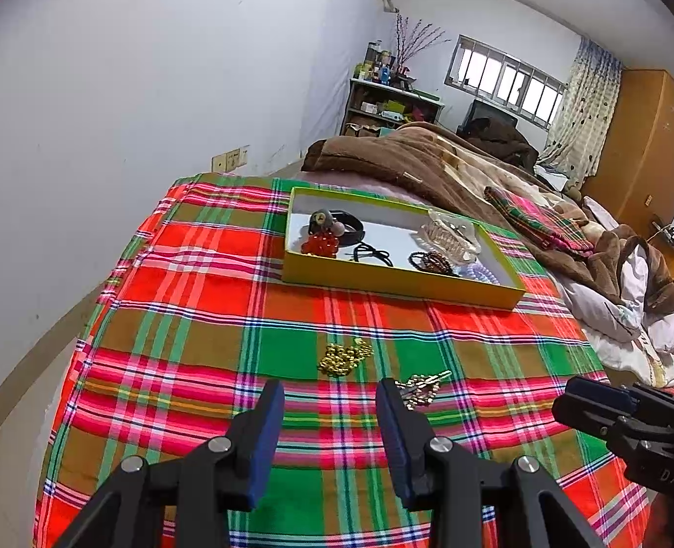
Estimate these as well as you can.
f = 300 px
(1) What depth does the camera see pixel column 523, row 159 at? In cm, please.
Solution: Roughly 197.7 cm
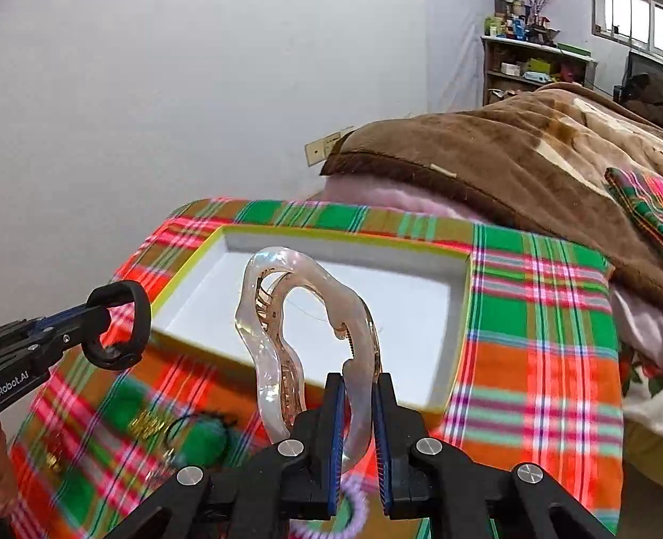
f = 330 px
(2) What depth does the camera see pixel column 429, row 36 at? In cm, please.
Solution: Roughly 130.0 cm
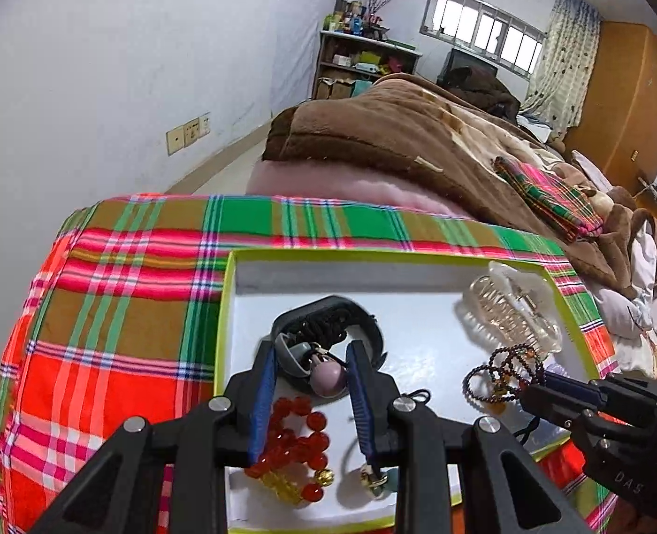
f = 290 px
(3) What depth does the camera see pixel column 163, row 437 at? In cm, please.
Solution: Roughly 6.1 cm
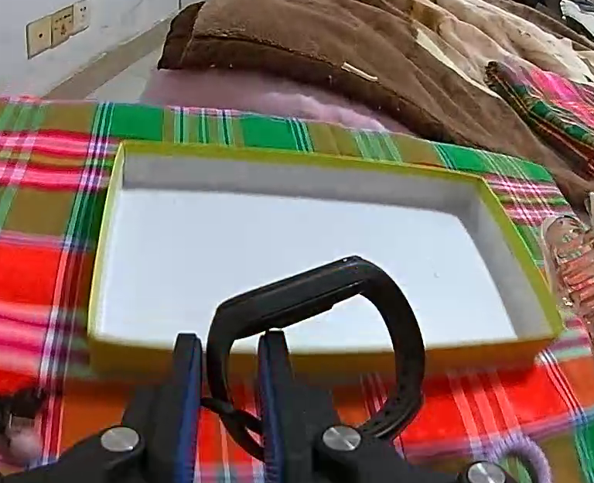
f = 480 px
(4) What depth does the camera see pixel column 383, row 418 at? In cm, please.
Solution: Roughly 13.1 cm
